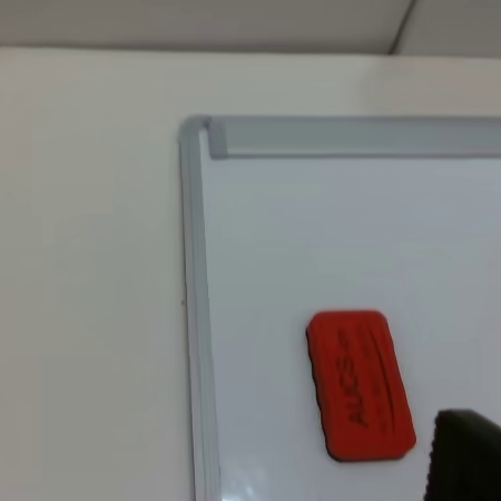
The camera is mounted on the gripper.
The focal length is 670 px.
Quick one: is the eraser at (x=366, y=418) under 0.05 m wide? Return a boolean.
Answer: False
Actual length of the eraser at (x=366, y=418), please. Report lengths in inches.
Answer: About 4.4 in.
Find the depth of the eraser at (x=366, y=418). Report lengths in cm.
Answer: About 47.8 cm.
